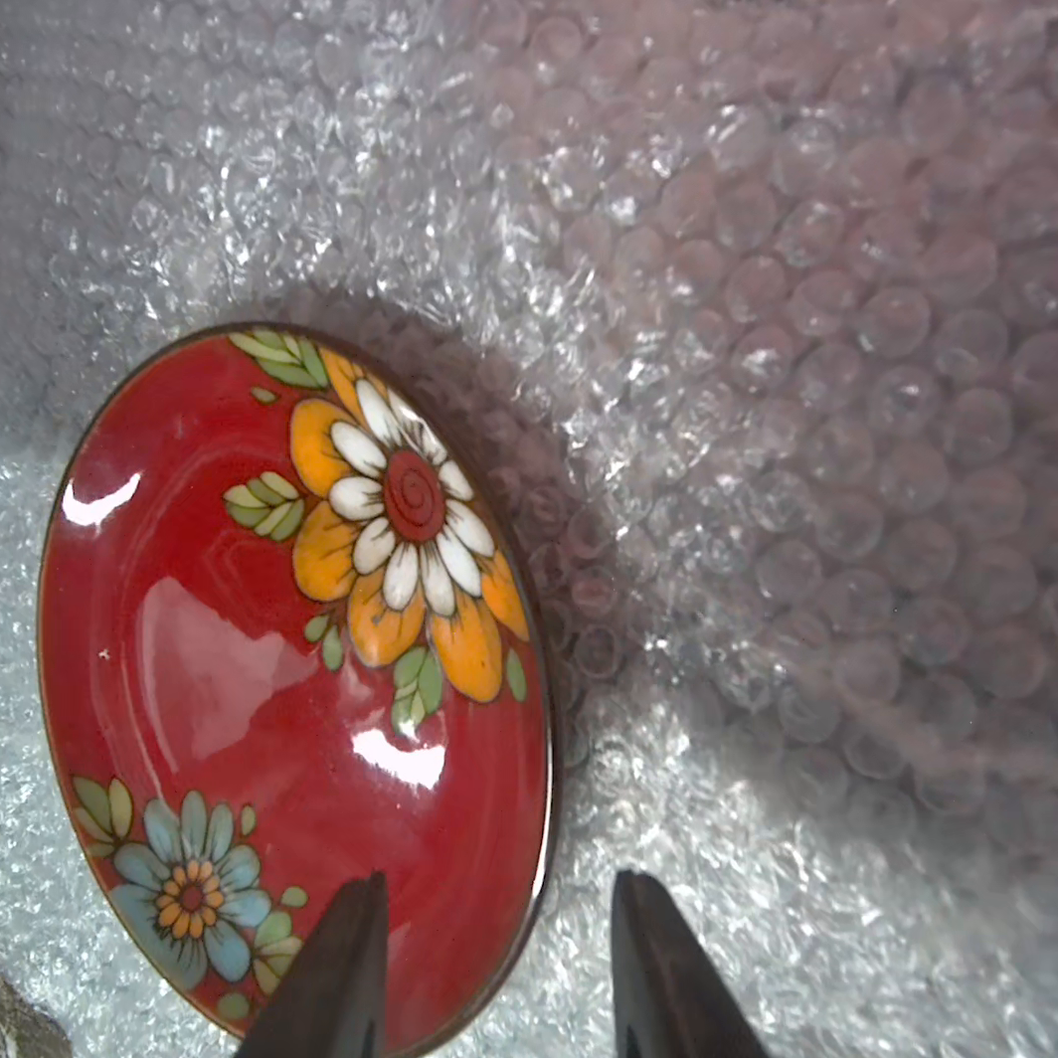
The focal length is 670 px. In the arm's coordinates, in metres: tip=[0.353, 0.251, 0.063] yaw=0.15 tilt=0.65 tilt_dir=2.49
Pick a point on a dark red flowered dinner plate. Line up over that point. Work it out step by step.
Dark red flowered dinner plate: at (295, 701)
Where the gripper would land: (600, 796)
Error right in the image ~ -0.075 m
Error up in the image ~ 0.010 m
Image right, in the arm's axes = (cos(yaw), sin(yaw)) = (cos(0.15), sin(0.15)) = (0.989, 0.149)
Image up, in the arm's axes = (-sin(yaw), cos(yaw)) = (-0.149, 0.989)
Move = error right * image right + error up * image up = -0.075 * (0.989, 0.149) + 0.010 * (-0.149, 0.989) = (-0.076, -0.001) m
New position = tip + move = (0.353, 0.251) + (-0.076, -0.001) = (0.277, 0.250) m
Length of the move = sqrt((-0.076)**2 + (-0.001)**2) = 0.076 m
Lined up already (within 0.02 m)? 0.076 >= 0.02, so no
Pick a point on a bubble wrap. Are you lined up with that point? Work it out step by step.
Bubble wrap: at (919, 311)
Where the gripper would land: (600, 796)
Error right in the image ~ 0.053 m
Error up in the image ~ 0.084 m
Image right, in the arm's axes = (cos(yaw), sin(yaw)) = (cos(0.15), sin(0.15)) = (0.989, 0.149)
Image up, in the arm's axes = (-sin(yaw), cos(yaw)) = (-0.149, 0.989)
Move = error right * image right + error up * image up = 0.053 * (0.989, 0.149) + 0.084 * (-0.149, 0.989) = (0.040, 0.091) m
New position = tip + move = (0.353, 0.251) + (0.040, 0.091) = (0.393, 0.342) m
Length of the move = sqrt(0.040**2 + 0.091**2) = 0.099 m
Lined up (within 0.02 m)? 0.099 >= 0.02, so no
